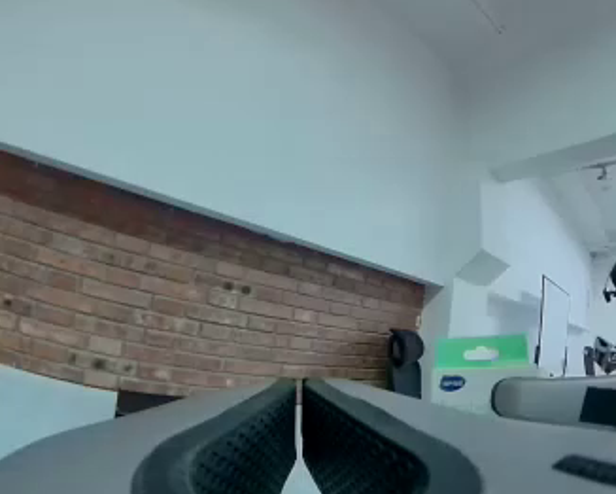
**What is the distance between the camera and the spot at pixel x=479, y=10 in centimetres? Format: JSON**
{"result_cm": 147.5}

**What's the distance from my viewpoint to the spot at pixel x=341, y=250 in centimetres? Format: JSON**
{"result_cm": 116.2}

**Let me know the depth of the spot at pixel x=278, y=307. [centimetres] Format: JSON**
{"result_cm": 114.0}

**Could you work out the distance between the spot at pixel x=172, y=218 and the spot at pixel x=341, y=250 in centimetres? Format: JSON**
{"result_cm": 66.2}

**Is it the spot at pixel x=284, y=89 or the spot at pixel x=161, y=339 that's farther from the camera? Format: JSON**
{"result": "spot at pixel x=284, y=89"}

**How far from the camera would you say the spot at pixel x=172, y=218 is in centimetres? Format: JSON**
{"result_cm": 94.6}

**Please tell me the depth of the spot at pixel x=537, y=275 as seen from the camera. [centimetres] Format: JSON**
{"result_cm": 244.5}

